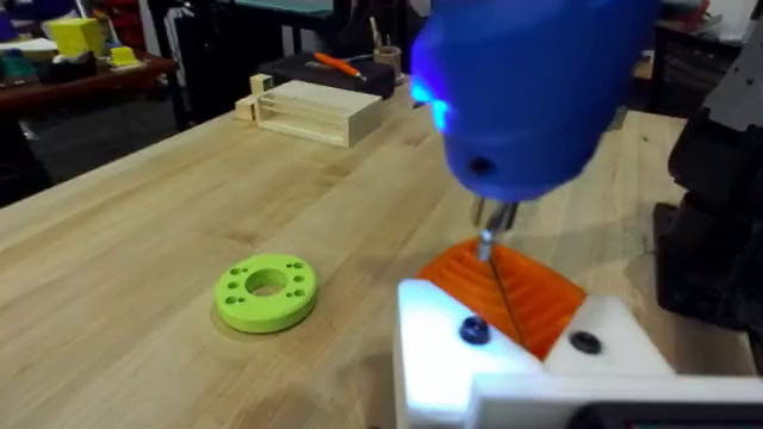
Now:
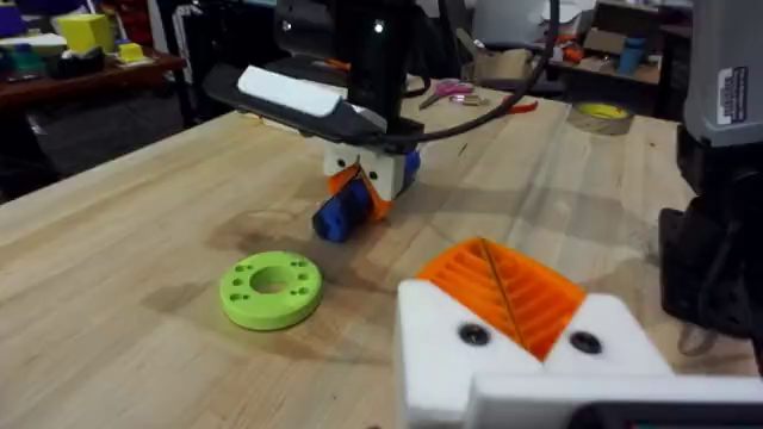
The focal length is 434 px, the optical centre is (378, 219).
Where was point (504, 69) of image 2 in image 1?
hidden
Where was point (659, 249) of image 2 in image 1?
[654, 244]
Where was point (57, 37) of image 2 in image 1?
[48, 42]
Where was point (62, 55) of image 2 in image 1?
[53, 60]
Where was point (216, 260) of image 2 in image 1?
[211, 263]
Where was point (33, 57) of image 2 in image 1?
[24, 63]
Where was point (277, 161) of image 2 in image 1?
[271, 163]
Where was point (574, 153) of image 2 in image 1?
hidden
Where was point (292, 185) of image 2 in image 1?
[287, 186]
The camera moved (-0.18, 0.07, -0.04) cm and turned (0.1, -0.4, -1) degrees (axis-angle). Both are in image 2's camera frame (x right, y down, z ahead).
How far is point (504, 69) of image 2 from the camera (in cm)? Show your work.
Match in image 1: hidden, so can't triangulate
Depth ≈ 148.5 cm
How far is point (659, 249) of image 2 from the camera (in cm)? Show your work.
Match in image 1: (654, 244)
Lens distortion: small
With the camera's turn undone = (654, 244) rotated by (-0.1, 0.4, 1) degrees = (658, 250)
Shift in x = 658 − 659 = -1 px, too small to triangulate
Depth ≈ 47.2 cm
